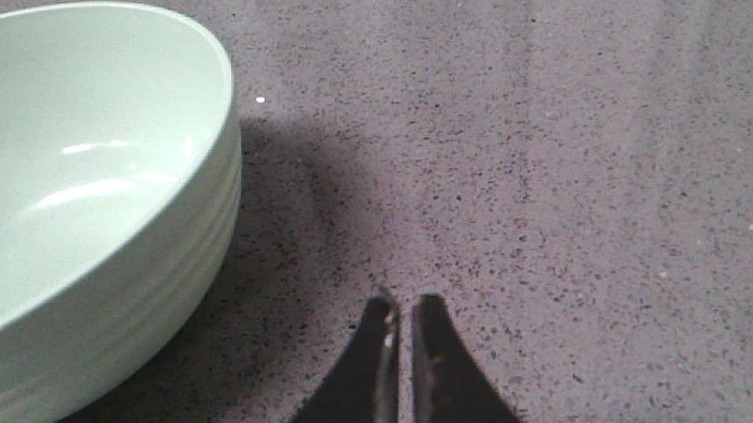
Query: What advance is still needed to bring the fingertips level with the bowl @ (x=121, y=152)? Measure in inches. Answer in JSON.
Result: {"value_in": 7.5}
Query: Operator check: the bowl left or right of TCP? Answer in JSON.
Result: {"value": "left"}
